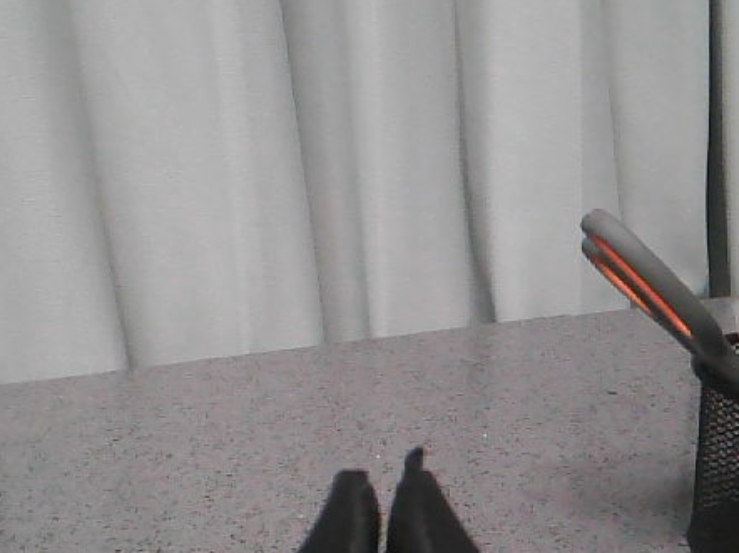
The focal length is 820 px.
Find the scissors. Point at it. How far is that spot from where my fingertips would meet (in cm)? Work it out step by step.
Where the fingertips would meet: pixel (381, 530), depth ≈ 11.6 cm
Scissors: pixel (634, 269), depth ≈ 33.9 cm
Forward = object depth − fingertip depth = 33.9 − 11.6 = 22.3 cm
Right of the fingertips ≈ 10.3 cm
Down from the fingertips ≈ -4.4 cm
Distance = √(forward² + right² + down²) = √(22.3² + 10.3² + (-4.4)²) = 25.0 cm
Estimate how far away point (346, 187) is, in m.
0.69
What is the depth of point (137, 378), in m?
0.63
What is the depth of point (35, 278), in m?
0.61
